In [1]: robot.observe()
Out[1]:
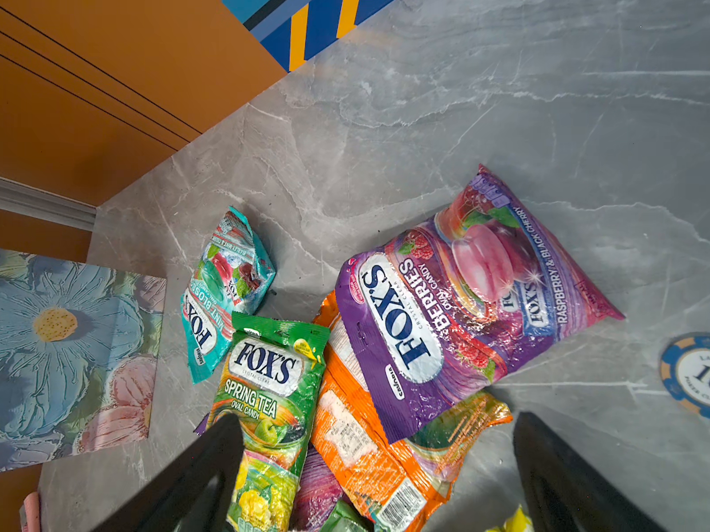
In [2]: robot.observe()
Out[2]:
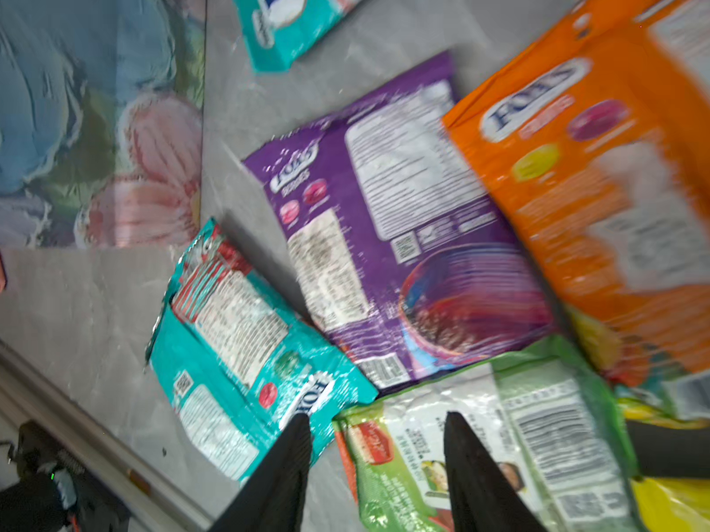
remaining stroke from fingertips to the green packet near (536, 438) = 2.3 cm
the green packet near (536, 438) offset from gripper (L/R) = right 7.3 cm
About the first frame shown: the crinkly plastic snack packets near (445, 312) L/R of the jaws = right
